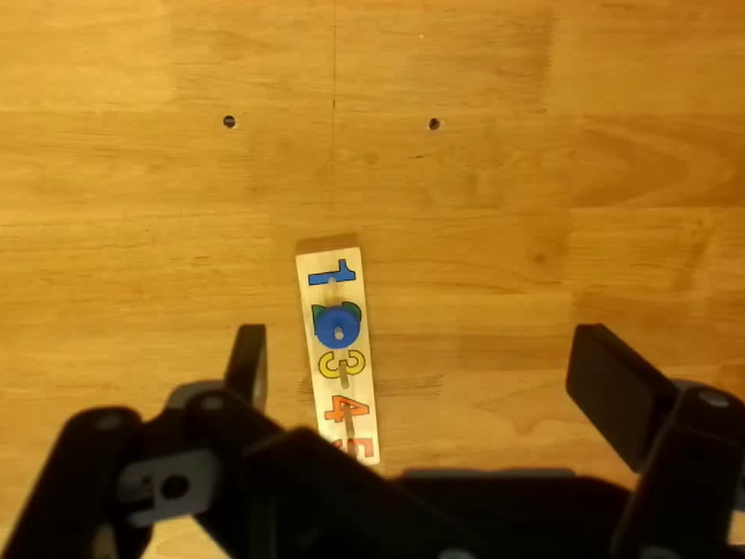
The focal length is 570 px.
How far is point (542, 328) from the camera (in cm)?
51.1
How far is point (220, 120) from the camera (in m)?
0.438
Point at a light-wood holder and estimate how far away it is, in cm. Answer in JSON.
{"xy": [324, 387], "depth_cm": 51.1}
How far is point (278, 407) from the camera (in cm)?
52.1
